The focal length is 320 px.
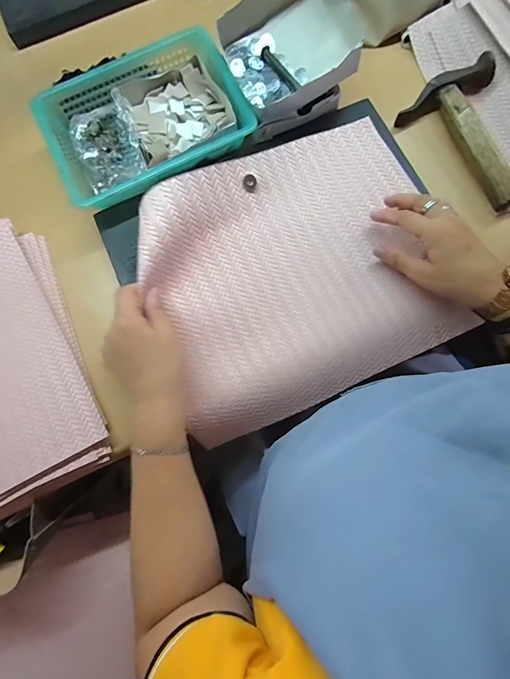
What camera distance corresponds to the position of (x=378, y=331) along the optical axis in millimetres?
390

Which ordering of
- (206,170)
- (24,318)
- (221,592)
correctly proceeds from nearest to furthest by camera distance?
(221,592)
(206,170)
(24,318)

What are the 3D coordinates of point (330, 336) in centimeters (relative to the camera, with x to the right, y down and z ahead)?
(9.0, -0.3, 38.7)

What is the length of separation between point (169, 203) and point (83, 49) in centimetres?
41.0

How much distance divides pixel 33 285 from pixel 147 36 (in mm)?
462

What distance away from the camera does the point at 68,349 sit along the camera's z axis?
1.309 feet

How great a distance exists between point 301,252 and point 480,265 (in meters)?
0.19

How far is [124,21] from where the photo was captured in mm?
516

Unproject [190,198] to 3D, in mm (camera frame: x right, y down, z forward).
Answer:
(-71, -157, 360)

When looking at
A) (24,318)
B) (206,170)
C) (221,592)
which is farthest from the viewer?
(24,318)

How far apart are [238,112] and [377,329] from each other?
326 millimetres

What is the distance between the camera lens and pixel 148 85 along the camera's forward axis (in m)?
0.44

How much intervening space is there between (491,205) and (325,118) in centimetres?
25.2

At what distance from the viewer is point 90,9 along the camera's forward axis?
0.50 meters

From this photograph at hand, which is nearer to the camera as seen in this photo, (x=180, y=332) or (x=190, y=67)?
(x=180, y=332)

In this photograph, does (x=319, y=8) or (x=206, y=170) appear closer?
(x=206, y=170)

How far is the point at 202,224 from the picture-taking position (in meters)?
0.37

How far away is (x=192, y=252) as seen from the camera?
374 millimetres

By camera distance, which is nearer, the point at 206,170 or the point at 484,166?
the point at 206,170

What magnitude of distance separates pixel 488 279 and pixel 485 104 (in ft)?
0.96

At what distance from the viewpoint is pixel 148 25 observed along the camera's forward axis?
1.721ft

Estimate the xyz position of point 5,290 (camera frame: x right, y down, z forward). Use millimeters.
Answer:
(-316, -62, 411)

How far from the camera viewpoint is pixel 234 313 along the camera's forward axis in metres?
0.39
